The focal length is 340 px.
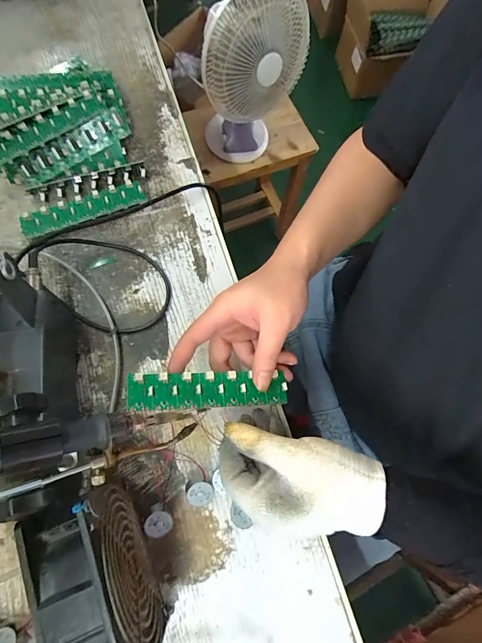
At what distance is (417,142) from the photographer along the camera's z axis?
0.33 metres

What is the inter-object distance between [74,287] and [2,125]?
0.19 meters

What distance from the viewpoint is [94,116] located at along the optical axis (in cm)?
40.2

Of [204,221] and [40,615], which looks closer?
[40,615]

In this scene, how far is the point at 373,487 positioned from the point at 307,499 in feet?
0.16

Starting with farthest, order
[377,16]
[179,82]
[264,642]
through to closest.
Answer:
[377,16]
[179,82]
[264,642]

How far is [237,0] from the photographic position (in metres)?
0.57

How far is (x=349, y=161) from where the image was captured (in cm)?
39.4

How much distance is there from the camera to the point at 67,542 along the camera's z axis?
0.21 meters

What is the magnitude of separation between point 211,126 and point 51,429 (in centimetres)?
83.6

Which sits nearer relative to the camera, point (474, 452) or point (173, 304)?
point (474, 452)

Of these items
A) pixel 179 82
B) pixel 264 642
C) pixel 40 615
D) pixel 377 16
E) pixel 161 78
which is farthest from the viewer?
pixel 377 16

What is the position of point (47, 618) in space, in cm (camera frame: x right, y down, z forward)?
(-10.7, 16.6, 18.0)

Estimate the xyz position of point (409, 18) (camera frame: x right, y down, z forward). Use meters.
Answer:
(0.597, -1.067, 1.302)

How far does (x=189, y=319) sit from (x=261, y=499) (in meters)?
0.20

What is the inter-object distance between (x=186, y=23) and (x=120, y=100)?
89.3 cm

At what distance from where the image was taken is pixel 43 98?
1.353ft

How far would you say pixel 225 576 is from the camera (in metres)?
0.29

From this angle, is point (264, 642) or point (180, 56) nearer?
point (264, 642)

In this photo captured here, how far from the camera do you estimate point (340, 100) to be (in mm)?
1379

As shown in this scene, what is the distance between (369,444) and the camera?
17.73 inches

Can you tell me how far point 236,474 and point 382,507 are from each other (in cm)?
10.7

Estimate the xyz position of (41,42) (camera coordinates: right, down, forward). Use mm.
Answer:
(-274, -378, 495)
